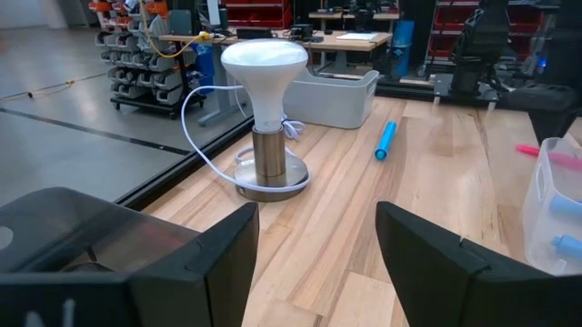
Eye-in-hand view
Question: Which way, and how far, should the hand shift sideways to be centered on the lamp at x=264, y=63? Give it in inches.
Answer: left by 1.6 inches

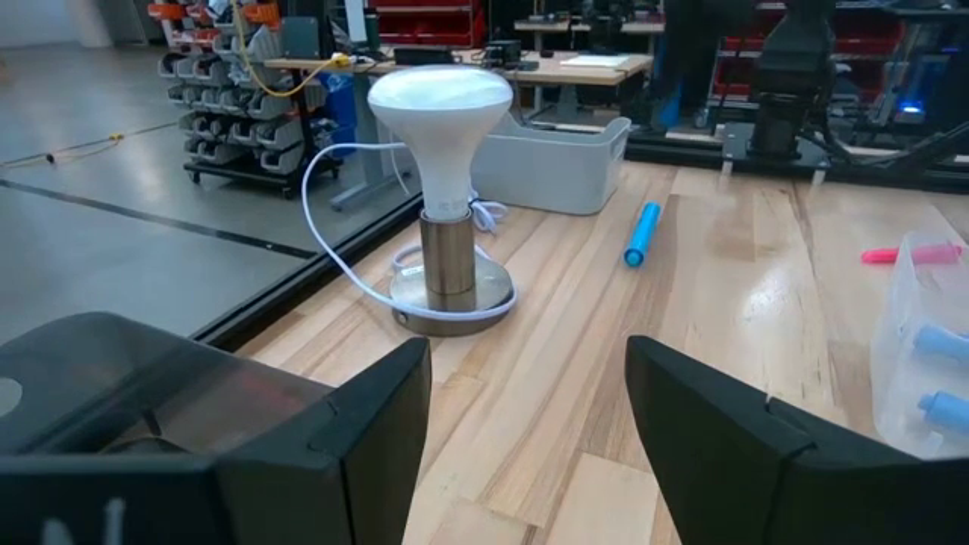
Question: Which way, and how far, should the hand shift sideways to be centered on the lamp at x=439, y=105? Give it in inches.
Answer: left by 1.6 inches

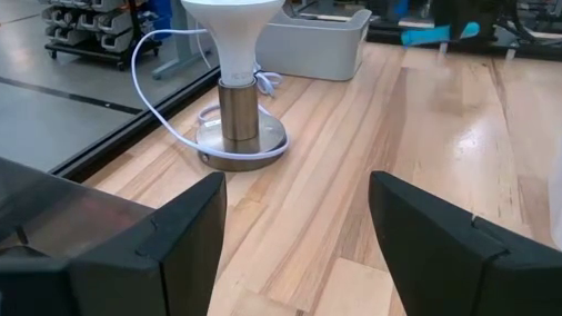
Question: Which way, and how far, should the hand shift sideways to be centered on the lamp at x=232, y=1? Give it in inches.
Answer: left by 1.6 inches

